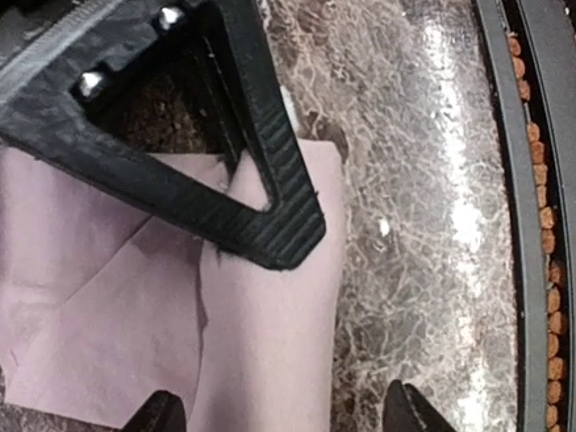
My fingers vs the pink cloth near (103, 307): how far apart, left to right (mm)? left 59 millimetres
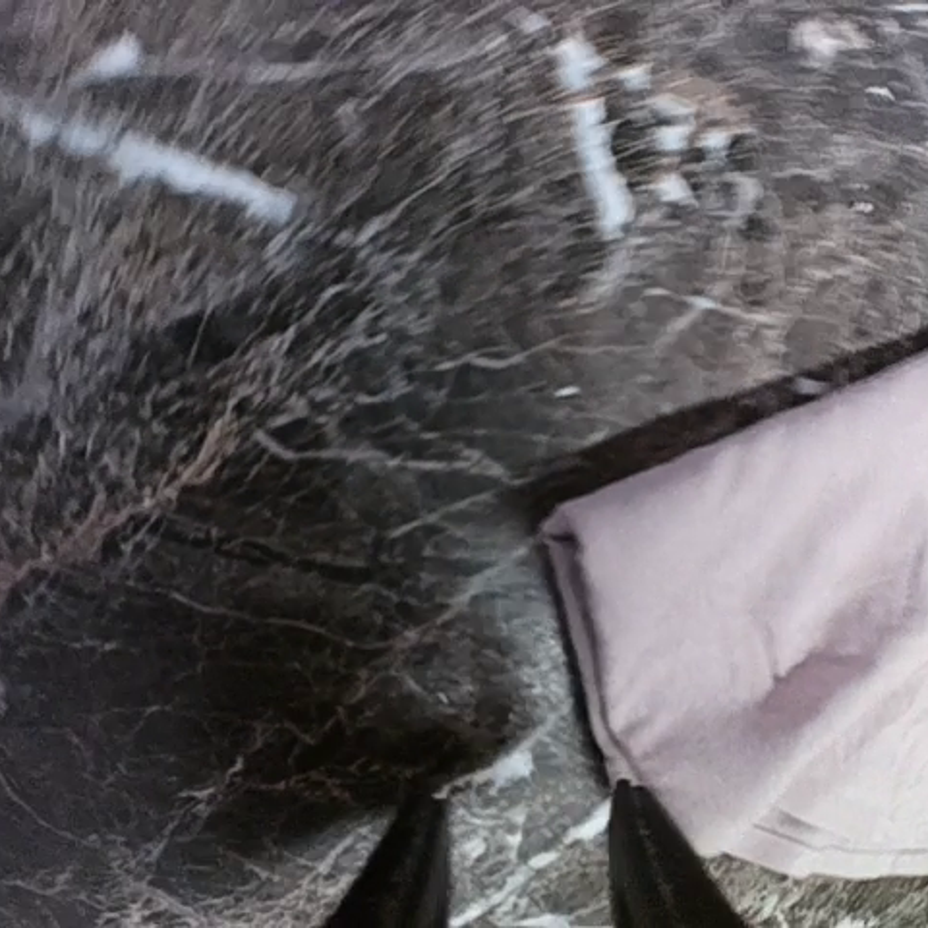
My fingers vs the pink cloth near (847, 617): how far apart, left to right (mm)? right 67 millimetres
